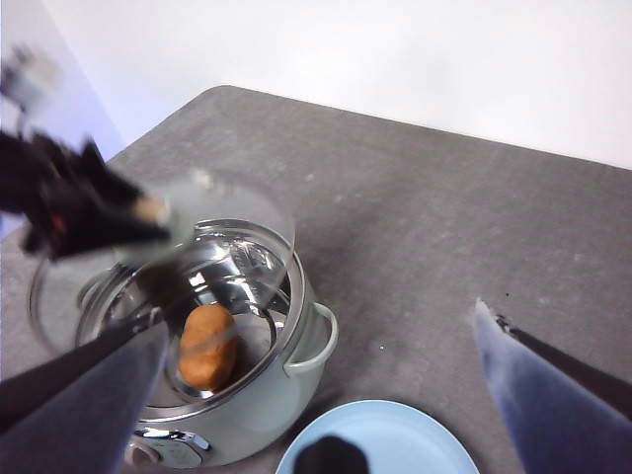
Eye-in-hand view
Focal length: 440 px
Question: Would the jaws have to travel up or down in the wrist-cam image to be aimed directly at the potato at (208, 344)?
Answer: down

Question: How far ahead of the fingertips, along the gripper's axis, is the potato at (208, 344) (meters)? Leave out the unit.
Answer: 0.264

Question: Relative to the hand, does the potato at (208, 344) fall on the left or right?
Answer: left

